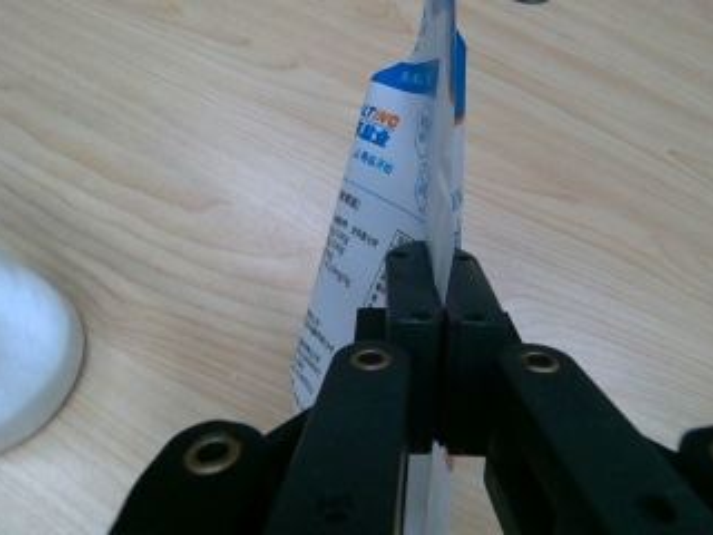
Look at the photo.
I want to know how far the pouch @ [395, 224] is from the camera.
128 mm
point [186, 386] further than 300 mm from cam
nope
How far into the scene is point [30, 417], counting from the camera?
192 mm
Guess how far point [319, 226] is from the lens.
245 mm
Which one is more distant from the lens: point [511, 393] or point [145, 442]?
point [145, 442]
Which lies at a shorter distance from the camera: point [480, 478] or point [137, 237]?
point [480, 478]
Based on this photo, what's the distance between point [30, 417] and the pouch @ [395, 224]?
165 mm
